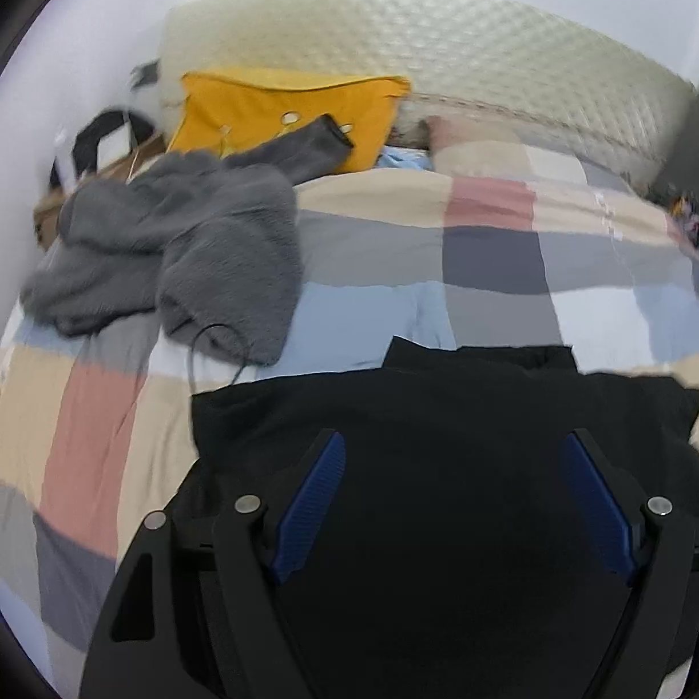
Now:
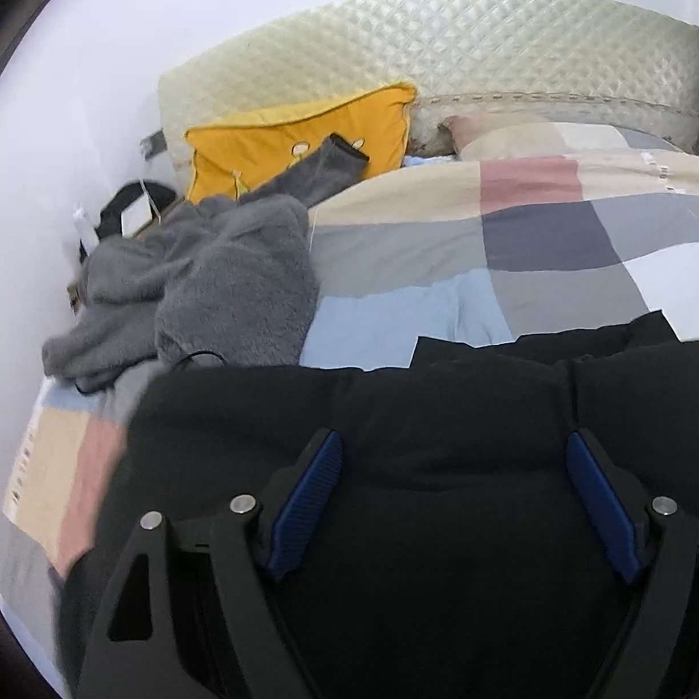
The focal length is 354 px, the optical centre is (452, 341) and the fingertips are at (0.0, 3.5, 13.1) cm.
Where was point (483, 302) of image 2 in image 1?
[436, 311]
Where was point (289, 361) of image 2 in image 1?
[281, 337]
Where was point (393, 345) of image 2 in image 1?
[363, 337]
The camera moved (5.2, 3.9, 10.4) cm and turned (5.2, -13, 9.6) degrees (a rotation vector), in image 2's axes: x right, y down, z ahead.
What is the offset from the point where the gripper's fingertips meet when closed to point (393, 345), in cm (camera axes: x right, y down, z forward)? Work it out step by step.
In image 1: (363, 337)
Lens distortion: small
Without the rotation = (363, 337) rotated by (-5.2, 13, -9.6) degrees = (448, 377)
Shift in x = 448 − 393 = 55 px
Pixels from centre = 448 − 452 = -4 px
Depth = (focal length × move right − pixels from centre × move ahead) ÷ shift = (354 × 5.2 − (-4) × 10.4) ÷ 55 = (1840.8 − (-41.6)) ÷ 55 = 1882.4 ÷ 55 = 34.2 cm
Right of the camera = (x − centre x) × depth ÷ focal length = (393 − 452) × 34.2 ÷ 354 = -5.7 cm
Down from the camera = (y − centre y) × depth ÷ focal length = (345 − 341) × 34.2 ÷ 354 = 0.4 cm
Offset = (right, down, depth) − fingertips = (-5.7, 0.4, 34.2) − (0.0, 3.5, 13.1) = (-5.7, -3.1, 21.1) cm
Between the fingers? no
